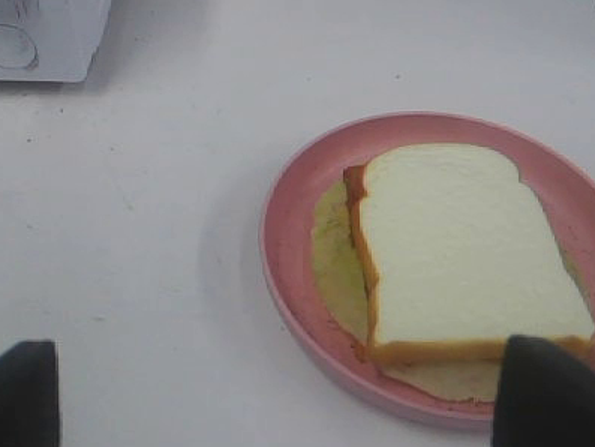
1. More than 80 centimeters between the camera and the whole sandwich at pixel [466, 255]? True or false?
False.
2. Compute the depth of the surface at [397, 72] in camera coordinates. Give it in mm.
557 millimeters.
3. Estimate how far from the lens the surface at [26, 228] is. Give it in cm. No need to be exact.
45 centimeters.
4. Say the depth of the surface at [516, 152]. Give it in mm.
474 millimeters.
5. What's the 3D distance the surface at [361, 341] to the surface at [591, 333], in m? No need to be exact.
0.11 meters.
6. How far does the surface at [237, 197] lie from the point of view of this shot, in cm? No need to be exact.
47 centimeters.
